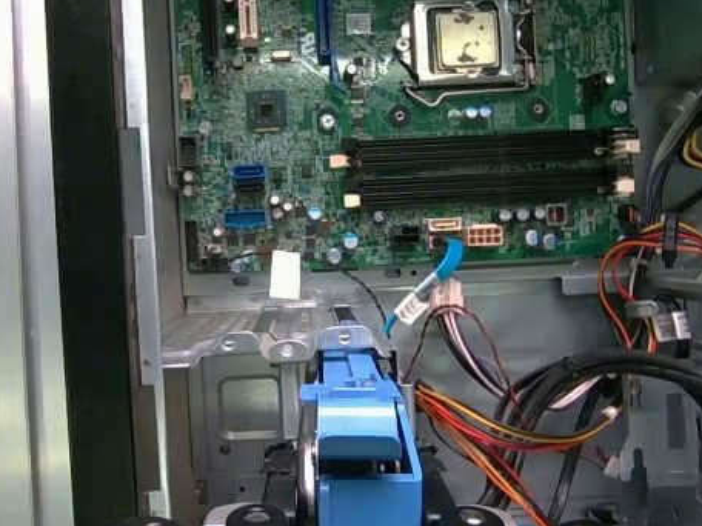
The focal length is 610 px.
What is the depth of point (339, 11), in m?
0.33
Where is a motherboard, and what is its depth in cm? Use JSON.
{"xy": [405, 79], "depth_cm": 32.7}
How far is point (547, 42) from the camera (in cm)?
32.6
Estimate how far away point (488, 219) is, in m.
0.32
